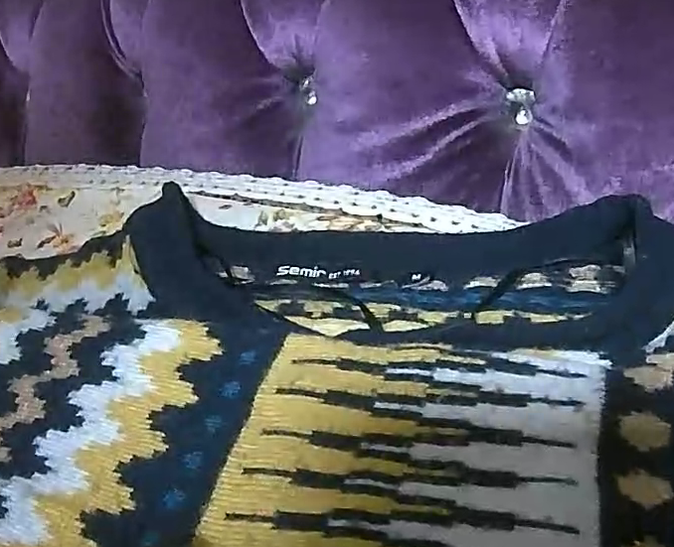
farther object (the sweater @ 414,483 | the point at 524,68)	the point at 524,68
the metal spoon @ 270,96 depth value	can't see any metal spoon
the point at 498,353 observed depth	186 millimetres
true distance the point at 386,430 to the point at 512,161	154 millimetres
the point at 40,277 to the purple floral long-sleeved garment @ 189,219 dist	not in this picture
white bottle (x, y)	no white bottle in this image
